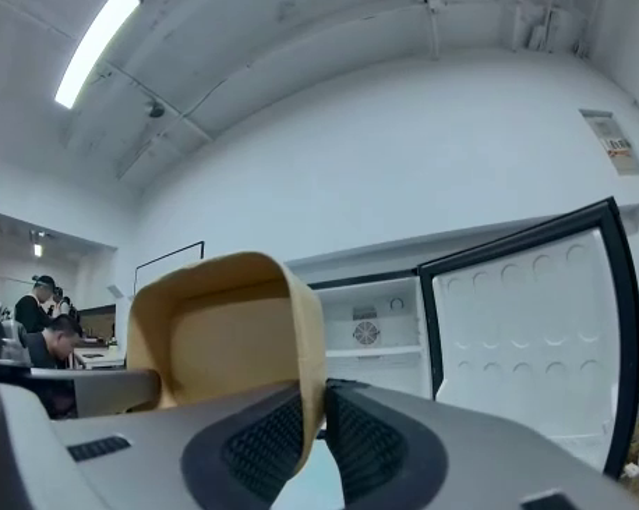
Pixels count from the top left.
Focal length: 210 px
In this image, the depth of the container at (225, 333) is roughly 14.2 cm.
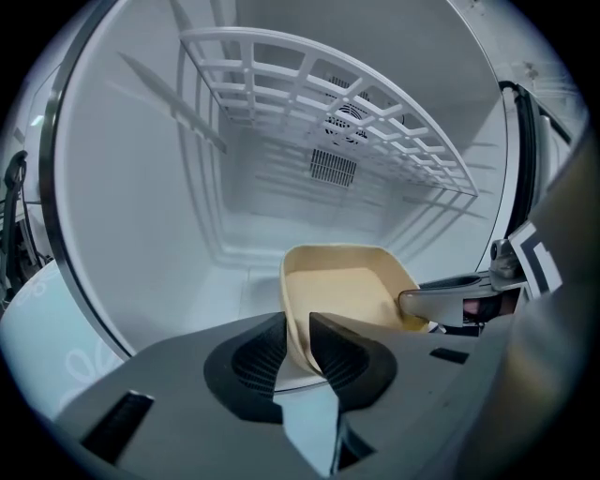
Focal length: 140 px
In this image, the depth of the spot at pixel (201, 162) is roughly 10.3 cm.
